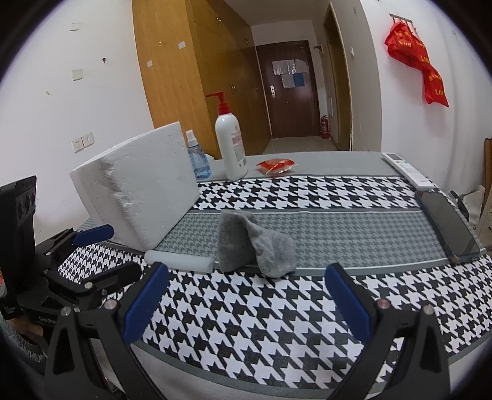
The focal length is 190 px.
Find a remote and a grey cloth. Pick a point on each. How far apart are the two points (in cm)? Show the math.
Remote: at (392, 158), depth ≈ 34.2 cm
Grey cloth: at (243, 241), depth ≈ 18.8 cm
Offset across the image ≈ 38.7 cm
Depth offset = 34.2 − 18.8 = 15.4 cm
Distance = √(offset across the image² + depth offset²) = √(38.7² + 15.4²) = 41.7 cm
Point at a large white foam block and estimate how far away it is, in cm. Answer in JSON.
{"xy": [139, 186], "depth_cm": 23.3}
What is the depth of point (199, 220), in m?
0.31
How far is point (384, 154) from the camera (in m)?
0.38
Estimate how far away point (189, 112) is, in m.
1.35
